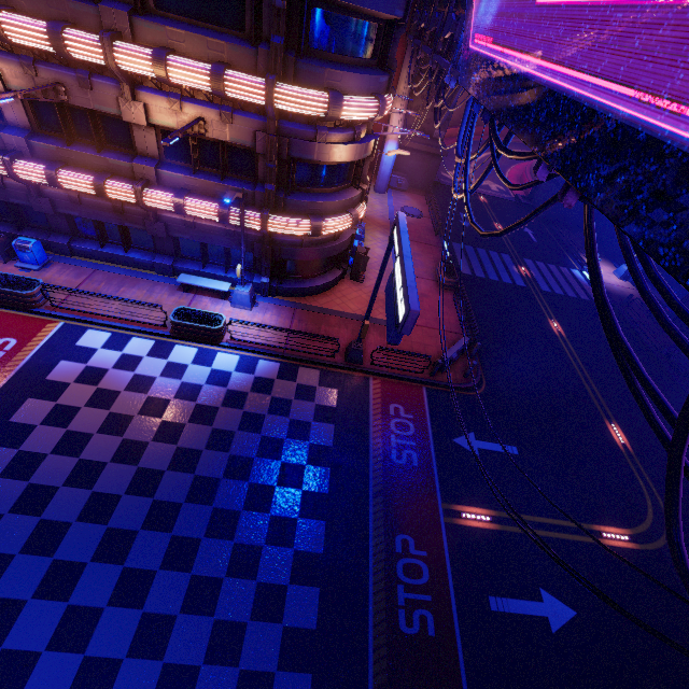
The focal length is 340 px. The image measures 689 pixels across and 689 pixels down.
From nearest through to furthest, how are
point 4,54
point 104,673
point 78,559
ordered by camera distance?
point 104,673
point 78,559
point 4,54

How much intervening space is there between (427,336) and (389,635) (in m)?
13.0

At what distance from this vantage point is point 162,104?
500 inches

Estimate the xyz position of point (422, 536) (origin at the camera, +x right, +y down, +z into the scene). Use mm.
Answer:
(2636, 6489, 11633)

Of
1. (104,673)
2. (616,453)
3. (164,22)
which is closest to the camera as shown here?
(104,673)

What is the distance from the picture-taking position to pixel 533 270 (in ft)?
90.4

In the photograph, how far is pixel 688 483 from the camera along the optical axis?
15.5 metres

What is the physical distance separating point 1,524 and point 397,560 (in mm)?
11470

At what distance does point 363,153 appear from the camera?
15180 mm

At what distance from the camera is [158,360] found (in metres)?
14.4

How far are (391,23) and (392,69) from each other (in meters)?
1.48

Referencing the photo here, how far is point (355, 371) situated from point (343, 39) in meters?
12.7

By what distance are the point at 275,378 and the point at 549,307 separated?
20.0m

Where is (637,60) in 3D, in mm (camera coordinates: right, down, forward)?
(2897, -2802, 3402)

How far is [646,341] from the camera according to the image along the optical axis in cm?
2306

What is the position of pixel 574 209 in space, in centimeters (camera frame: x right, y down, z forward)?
(2354, -1384, 3528)

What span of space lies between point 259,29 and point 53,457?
15.6 metres

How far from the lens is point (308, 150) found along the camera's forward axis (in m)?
13.6

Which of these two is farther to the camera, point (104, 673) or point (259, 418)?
point (259, 418)

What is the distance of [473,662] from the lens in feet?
31.4

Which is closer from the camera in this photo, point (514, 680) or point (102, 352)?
point (514, 680)

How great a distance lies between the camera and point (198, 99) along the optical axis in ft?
41.5

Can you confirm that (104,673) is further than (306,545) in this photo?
No
